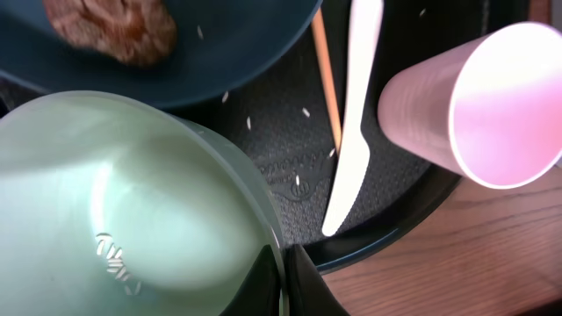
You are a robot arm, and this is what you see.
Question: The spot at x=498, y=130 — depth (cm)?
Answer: 15.9

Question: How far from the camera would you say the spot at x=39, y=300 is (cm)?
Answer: 10.3

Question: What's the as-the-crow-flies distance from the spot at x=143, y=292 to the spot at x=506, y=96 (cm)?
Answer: 20.7

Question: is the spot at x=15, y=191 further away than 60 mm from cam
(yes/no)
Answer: Yes

